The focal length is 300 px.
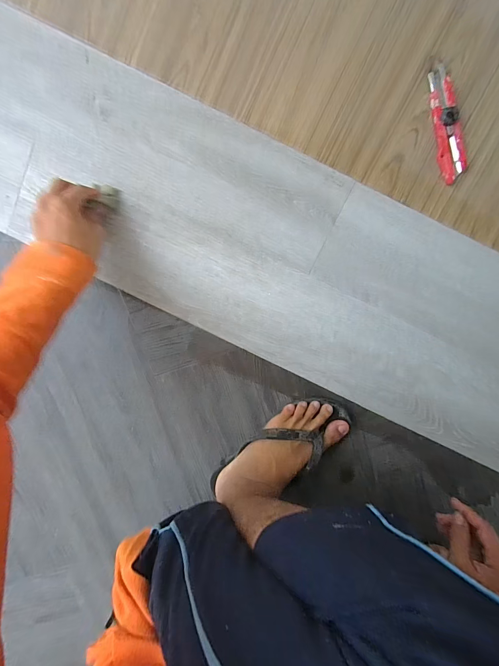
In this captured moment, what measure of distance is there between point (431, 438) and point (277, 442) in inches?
10.39

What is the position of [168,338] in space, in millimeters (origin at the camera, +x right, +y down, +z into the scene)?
(-135, 10, 500)

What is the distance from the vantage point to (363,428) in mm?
509

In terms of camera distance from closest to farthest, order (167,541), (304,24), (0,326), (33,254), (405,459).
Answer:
(0,326) → (167,541) → (33,254) → (304,24) → (405,459)

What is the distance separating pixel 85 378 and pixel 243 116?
48.8cm

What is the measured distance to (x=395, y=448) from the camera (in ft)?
1.680

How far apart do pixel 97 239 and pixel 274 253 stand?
0.261 meters

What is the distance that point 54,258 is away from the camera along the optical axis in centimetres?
38.1

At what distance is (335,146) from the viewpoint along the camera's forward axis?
17.51 inches

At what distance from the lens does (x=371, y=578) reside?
6.15 inches

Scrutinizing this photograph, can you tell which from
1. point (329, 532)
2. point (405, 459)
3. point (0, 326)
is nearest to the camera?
point (329, 532)

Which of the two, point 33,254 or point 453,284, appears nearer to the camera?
point 33,254

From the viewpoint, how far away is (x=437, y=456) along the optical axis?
1.671ft

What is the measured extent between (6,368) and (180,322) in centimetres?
24.4

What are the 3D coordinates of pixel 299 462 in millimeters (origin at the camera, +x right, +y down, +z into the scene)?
(77, 198, 461)

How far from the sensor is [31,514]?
564 millimetres

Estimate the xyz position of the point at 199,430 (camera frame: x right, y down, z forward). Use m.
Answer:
(-0.088, 0.169, 0.524)

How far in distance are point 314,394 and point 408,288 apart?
22.3 centimetres

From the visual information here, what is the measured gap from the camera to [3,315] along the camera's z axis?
0.316 meters

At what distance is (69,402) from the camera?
0.528 m

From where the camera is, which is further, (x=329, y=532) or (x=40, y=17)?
(x=40, y=17)

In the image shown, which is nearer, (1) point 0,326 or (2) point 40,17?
(1) point 0,326

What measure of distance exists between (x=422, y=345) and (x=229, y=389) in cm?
32.2
